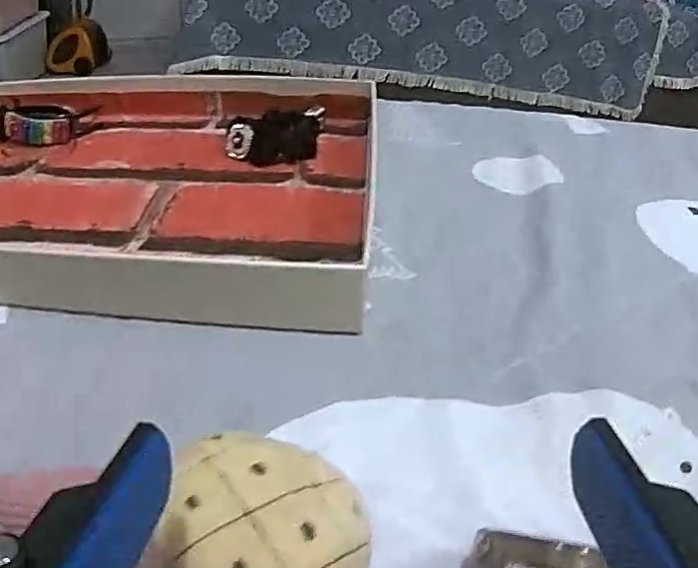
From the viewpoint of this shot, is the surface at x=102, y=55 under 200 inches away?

yes

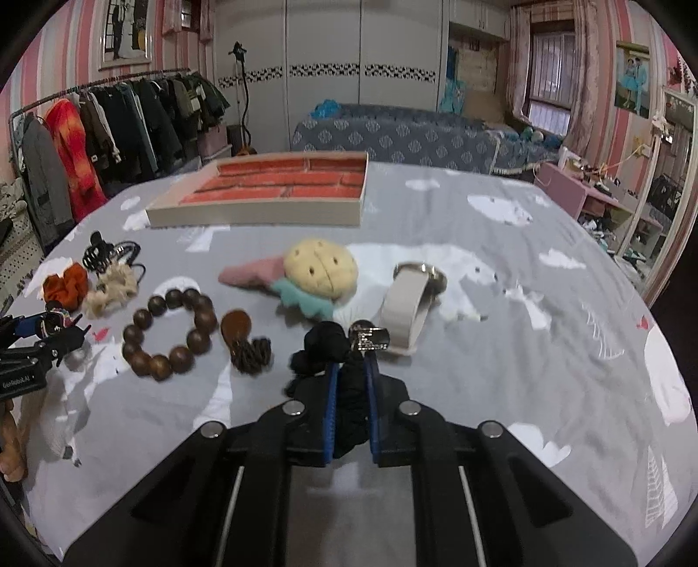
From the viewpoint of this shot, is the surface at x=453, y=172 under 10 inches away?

no

